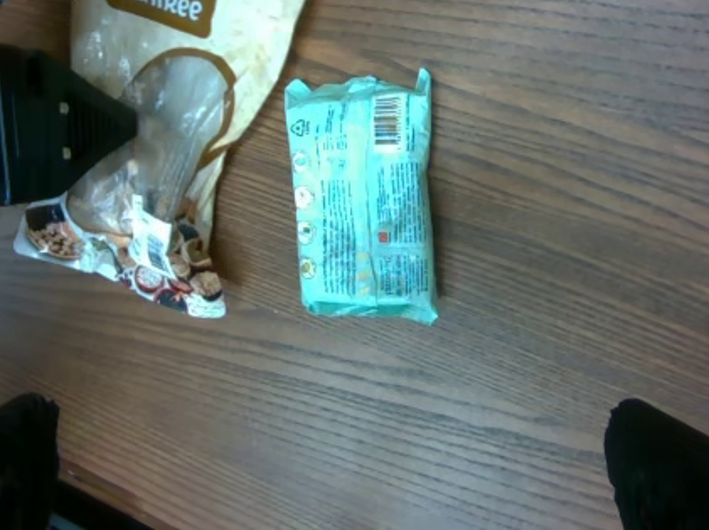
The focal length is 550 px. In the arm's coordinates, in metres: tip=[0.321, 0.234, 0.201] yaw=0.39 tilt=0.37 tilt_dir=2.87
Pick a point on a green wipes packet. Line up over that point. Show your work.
Green wipes packet: at (359, 132)
Spot straight below the gripper: (460, 214)
Offset right in the picture ≈ -0.049 m
Offset up in the picture ≈ 0.043 m
Picture right, in the arm's axes = (cos(yaw), sin(yaw)) = (cos(0.39), sin(0.39)) = (0.925, 0.380)
Picture up, in the arm's axes = (-sin(yaw), cos(yaw)) = (-0.380, 0.925)
Move = offset right × picture right + offset up × picture up = -0.049 × (0.925, 0.380) + 0.043 × (-0.380, 0.925) = (-0.062, 0.021) m
New position = tip + move = (0.321, 0.234) + (-0.062, 0.021) = (0.259, 0.255) m
Distance to move = √((-0.062)² + 0.021²) = 0.065 m
Lined up to begin with (within 0.02 m)? 0.065 ≥ 0.02, so no
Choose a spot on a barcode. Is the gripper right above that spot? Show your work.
Barcode: at (389, 103)
Spot straight below the gripper: (460, 214)
Offset right in the picture ≈ -0.034 m
Offset up in the picture ≈ 0.057 m
Picture right, in the arm's axes = (cos(yaw), sin(yaw)) = (cos(0.39), sin(0.39)) = (0.925, 0.380)
Picture up, in the arm's axes = (-sin(yaw), cos(yaw)) = (-0.380, 0.925)
Move = offset right × picture right + offset up × picture up = -0.034 × (0.925, 0.380) + 0.057 × (-0.380, 0.925) = (-0.053, 0.040) m
New position = tip + move = (0.321, 0.234) + (-0.053, 0.040) = (0.268, 0.274) m
Distance to move = √((-0.053)² + 0.040²) = 0.066 m
Lined up (within 0.02 m)? 0.066 ≥ 0.02, so no
